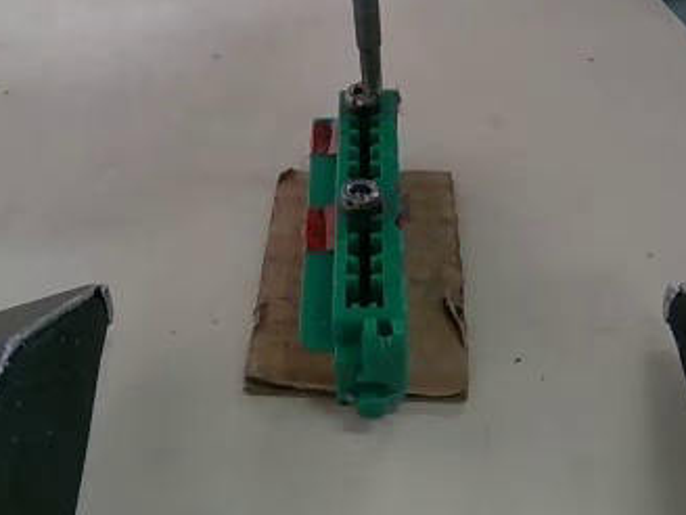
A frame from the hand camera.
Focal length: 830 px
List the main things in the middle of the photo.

Green plastic part, shiny metal fasteners, metal rod, red patches, cardboard

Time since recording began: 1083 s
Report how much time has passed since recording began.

1083 s have passed since recording began.

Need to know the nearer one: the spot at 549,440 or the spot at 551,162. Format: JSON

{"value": "spot at 549,440"}

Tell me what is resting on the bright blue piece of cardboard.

The cardboard is brown, not blue, and a green plastic part is on it.

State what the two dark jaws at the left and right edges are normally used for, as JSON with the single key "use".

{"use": "gripping objects"}

